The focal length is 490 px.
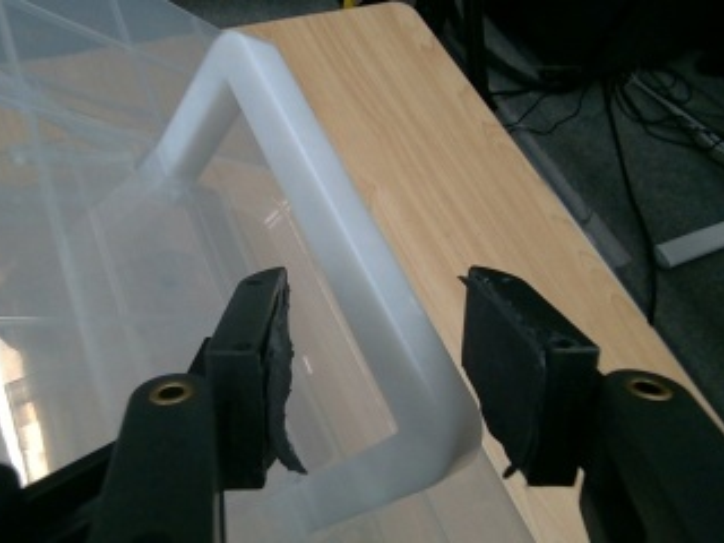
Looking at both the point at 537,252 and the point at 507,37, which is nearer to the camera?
the point at 537,252

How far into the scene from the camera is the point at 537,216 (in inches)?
18.64

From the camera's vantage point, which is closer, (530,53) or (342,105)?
(342,105)

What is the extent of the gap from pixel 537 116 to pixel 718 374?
0.844 metres

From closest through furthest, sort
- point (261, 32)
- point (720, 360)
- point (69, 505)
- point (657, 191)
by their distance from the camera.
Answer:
point (69, 505), point (261, 32), point (720, 360), point (657, 191)

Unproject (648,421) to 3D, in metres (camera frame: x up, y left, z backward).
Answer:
(-0.019, -0.035, -0.062)

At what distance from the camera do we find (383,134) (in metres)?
0.479

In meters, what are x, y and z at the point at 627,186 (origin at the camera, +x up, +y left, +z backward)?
(0.246, -0.767, -1.460)

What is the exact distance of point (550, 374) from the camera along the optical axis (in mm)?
71

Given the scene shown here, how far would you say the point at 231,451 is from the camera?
72mm

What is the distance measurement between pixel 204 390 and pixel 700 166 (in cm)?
186.9

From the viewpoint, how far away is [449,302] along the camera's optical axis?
1.344 feet

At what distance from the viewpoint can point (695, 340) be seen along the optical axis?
126.6 centimetres

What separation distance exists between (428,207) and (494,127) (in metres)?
0.136

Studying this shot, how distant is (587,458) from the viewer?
73mm

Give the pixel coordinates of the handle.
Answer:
[311,170]

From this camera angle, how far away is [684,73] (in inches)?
69.52

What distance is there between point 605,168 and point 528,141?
24.3 centimetres
